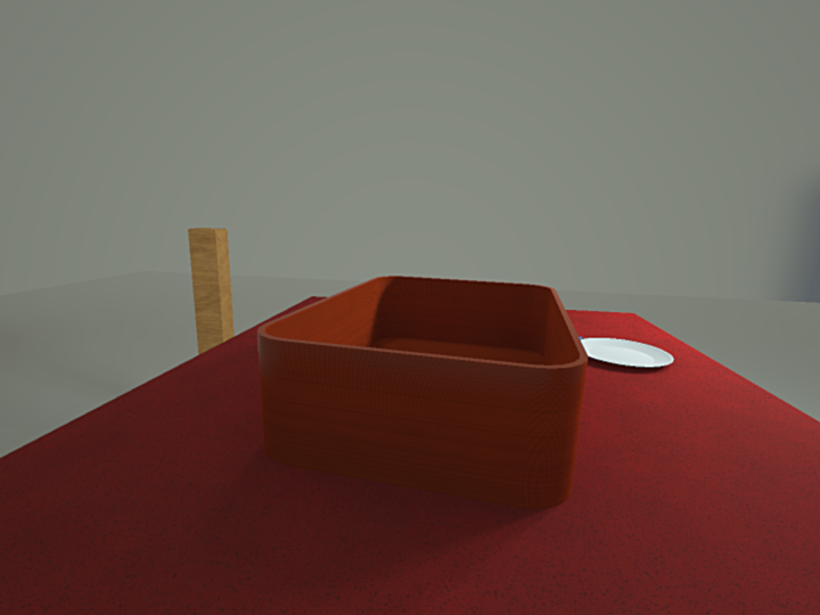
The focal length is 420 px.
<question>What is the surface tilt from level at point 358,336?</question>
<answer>90 degrees</answer>
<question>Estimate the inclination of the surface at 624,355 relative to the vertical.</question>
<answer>90 degrees</answer>
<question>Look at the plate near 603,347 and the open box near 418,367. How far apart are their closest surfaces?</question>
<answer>0.055 m</answer>
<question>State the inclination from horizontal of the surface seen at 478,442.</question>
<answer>90 degrees</answer>
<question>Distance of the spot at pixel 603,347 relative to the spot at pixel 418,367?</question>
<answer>0.489 m</answer>
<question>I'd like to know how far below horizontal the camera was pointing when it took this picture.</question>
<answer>12 degrees</answer>
